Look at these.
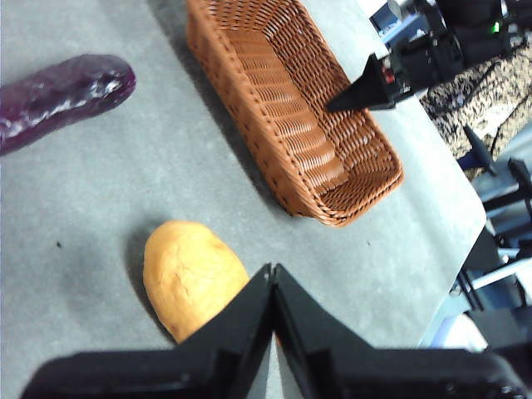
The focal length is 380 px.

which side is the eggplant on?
left
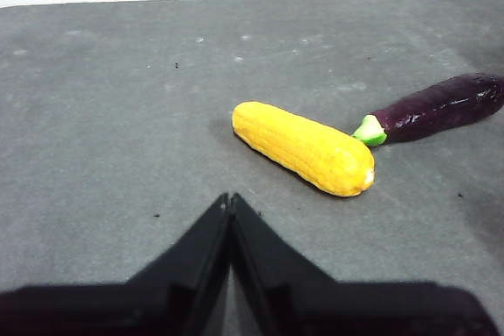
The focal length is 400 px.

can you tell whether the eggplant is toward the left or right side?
right
